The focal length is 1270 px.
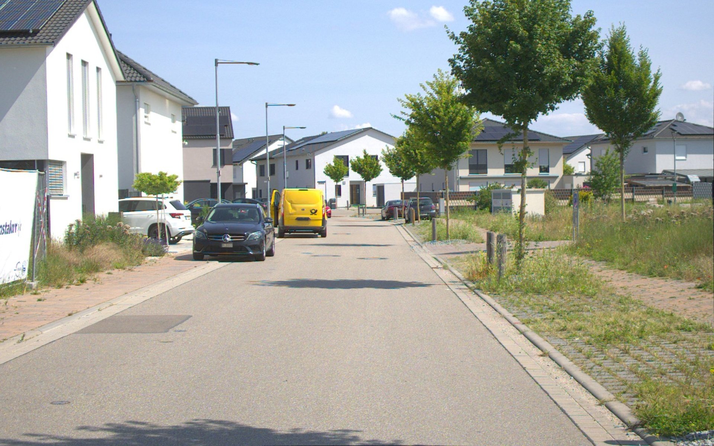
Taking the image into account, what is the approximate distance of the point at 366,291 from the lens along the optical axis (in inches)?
836

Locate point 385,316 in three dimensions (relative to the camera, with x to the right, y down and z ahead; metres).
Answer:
(0.40, 1.27, 16.56)

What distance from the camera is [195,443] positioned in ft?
26.6

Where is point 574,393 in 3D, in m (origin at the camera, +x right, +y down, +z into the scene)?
(1.75, 1.38, 10.15)

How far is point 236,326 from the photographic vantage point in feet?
50.4

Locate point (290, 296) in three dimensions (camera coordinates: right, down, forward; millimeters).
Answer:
(-1006, 1210, 19897)

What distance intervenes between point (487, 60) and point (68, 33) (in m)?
15.2

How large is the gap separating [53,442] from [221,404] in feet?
5.74

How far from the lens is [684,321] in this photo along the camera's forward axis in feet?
48.0

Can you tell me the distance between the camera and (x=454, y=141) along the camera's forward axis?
43.3 meters

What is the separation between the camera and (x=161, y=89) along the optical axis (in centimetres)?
4975

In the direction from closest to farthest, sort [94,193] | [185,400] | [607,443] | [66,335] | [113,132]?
[607,443] < [185,400] < [66,335] < [94,193] < [113,132]

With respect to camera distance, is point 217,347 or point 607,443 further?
point 217,347

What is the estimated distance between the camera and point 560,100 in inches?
861

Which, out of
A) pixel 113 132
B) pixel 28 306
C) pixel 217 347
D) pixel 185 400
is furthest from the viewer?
pixel 113 132

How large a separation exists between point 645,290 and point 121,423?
12344 mm

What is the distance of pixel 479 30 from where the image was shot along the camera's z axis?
22109 mm

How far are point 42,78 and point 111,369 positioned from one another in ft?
76.0

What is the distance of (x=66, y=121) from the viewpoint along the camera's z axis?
34019mm

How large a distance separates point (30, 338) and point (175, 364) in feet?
8.57

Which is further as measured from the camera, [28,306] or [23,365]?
[28,306]

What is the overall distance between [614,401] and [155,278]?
1588 centimetres
